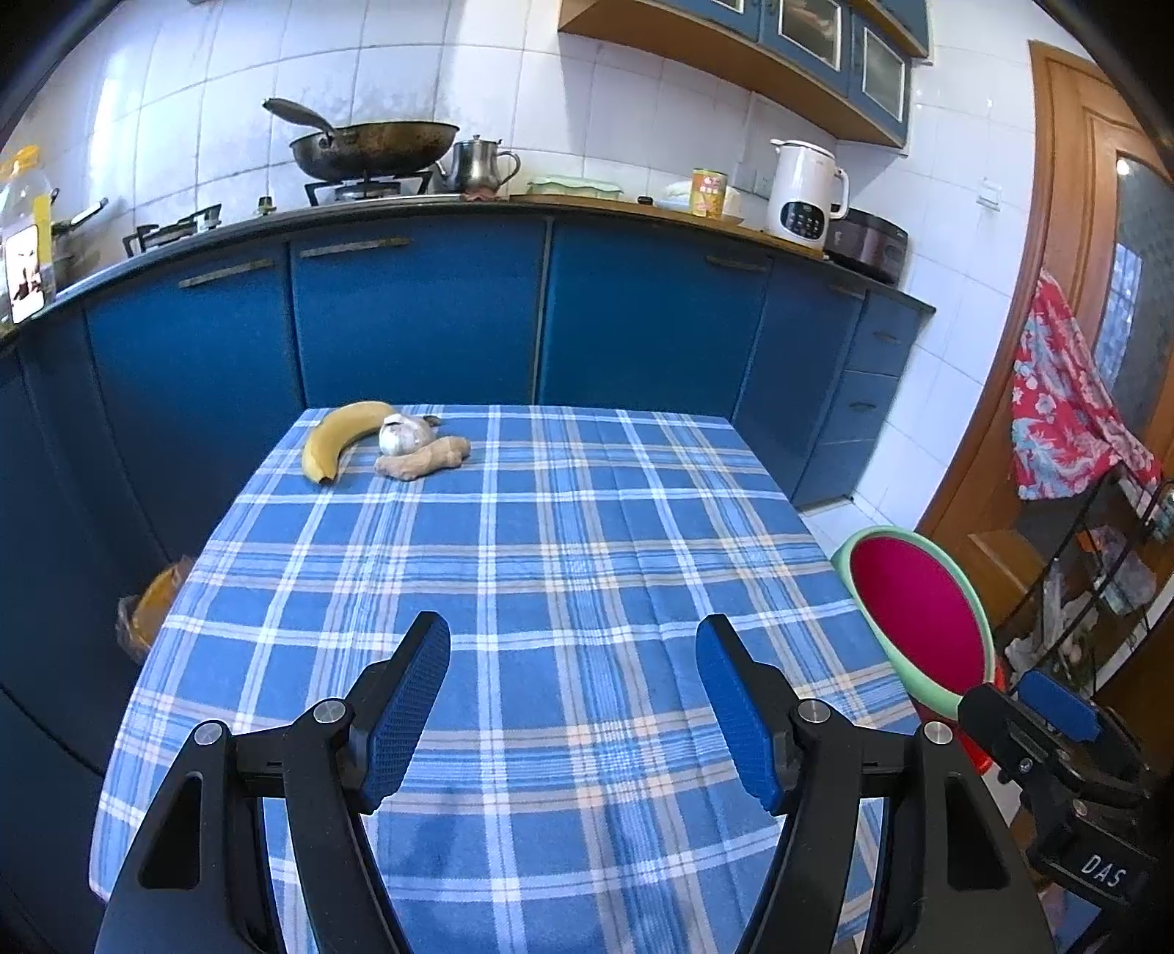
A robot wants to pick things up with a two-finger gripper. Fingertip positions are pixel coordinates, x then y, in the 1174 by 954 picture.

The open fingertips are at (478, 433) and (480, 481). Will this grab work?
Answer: No

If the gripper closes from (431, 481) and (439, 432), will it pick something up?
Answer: Yes

